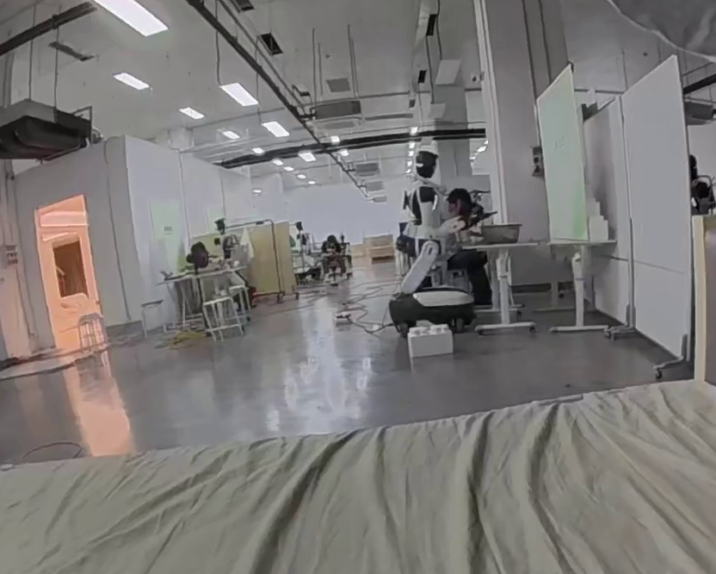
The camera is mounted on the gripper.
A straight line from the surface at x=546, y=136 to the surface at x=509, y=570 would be 4341 millimeters long.
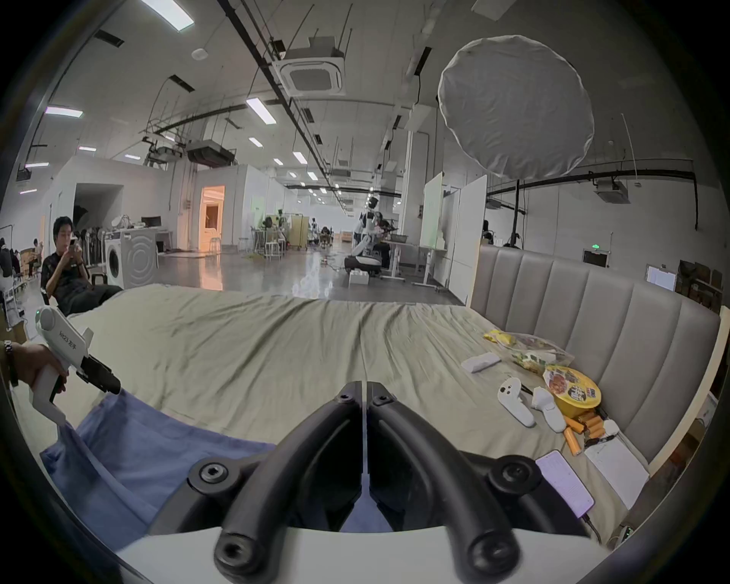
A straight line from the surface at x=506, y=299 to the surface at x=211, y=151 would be 7379 millimeters long.
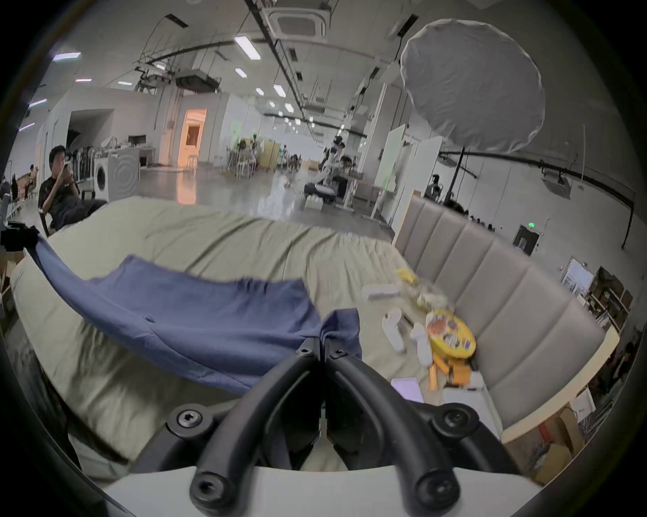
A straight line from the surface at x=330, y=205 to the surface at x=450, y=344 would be 3808 millimeters long.
